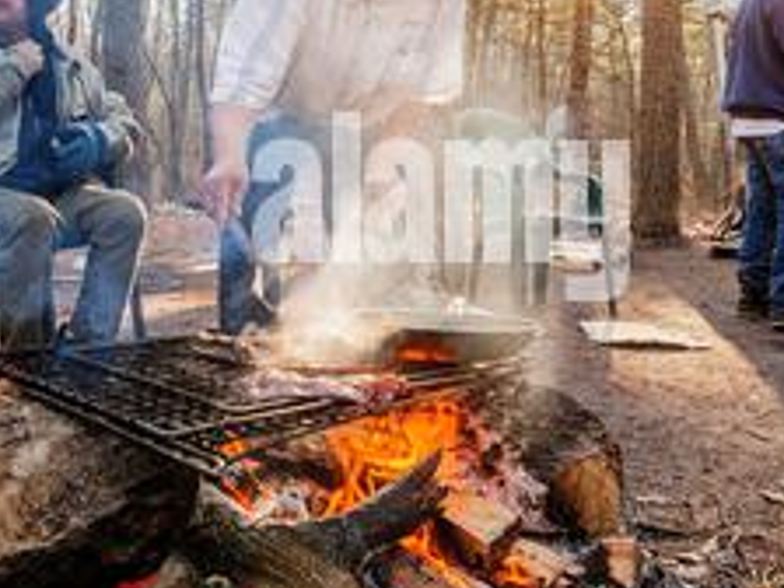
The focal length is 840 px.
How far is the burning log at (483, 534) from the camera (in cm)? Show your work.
Opposite edges: (444, 497), (508, 550)
Actual size ~ 18.6 cm
Size in the image = sqrt((508 - 444)**2 + (550 - 497)**2) = 83 px
Depth = focal length * actual size / size in the image = 840 * 18.6 / 83 = 188.2 cm
